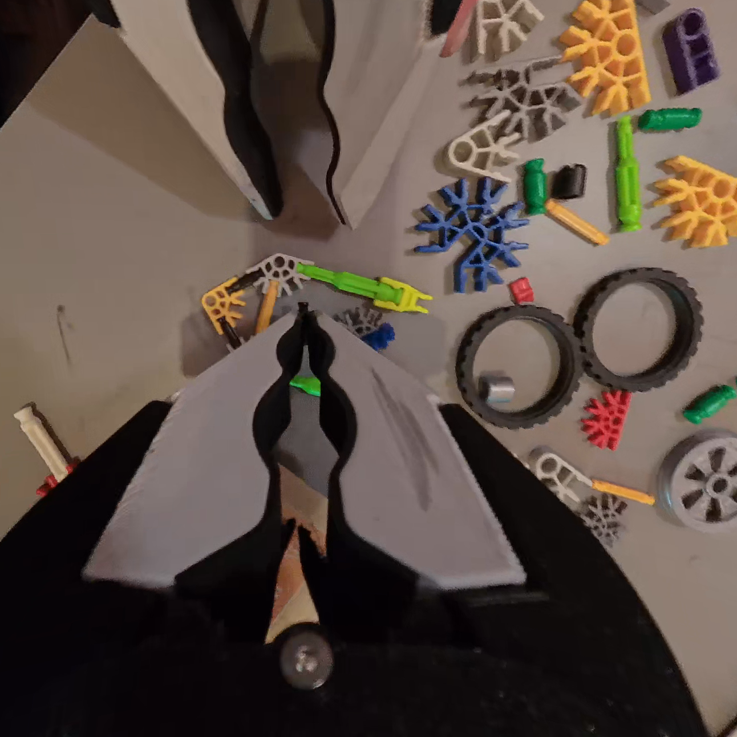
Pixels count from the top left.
[request] distance the spot at pixel (8, 36) and the spot at pixel (736, 21)
Measure in millimeters.
[reply] 318 mm
[request] distance the spot at pixel (319, 429) and the spot at pixel (313, 628)
Measure in millimeters.
[reply] 108 mm
[request] distance the spot at pixel (141, 156) and the spot at pixel (530, 155)
Measure in millimeters.
[reply] 131 mm
[request] Where along the depth axis is the spot at pixel (8, 36), counting from the camera? Measure in millimeters.
[reply] 218 mm
[request] If you measured from the camera, would the spot at pixel (736, 21) or the spot at pixel (720, 639) be closer?
[reply] the spot at pixel (736, 21)
[request] From this vantage point, how far off is the spot at pixel (319, 429)? Measure in millimeters.
[reply] 169 mm
